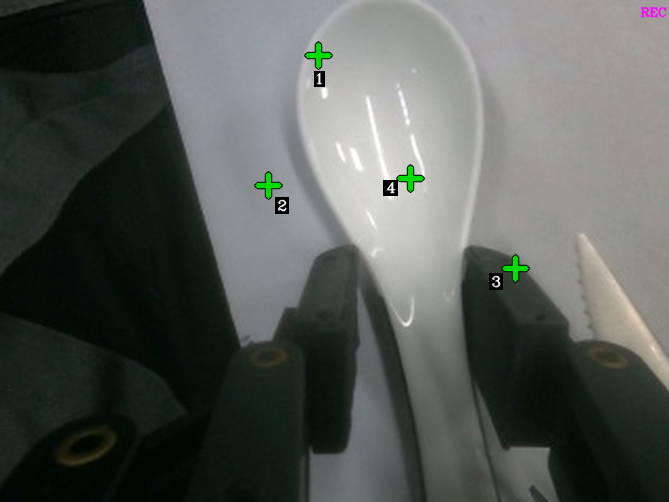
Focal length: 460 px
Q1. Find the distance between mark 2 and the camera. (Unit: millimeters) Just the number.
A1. 121

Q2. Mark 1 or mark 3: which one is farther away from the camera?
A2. mark 1

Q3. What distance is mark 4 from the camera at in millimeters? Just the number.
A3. 97

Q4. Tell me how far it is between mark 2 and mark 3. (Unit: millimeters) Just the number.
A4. 68

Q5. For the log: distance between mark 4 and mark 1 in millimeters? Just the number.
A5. 36

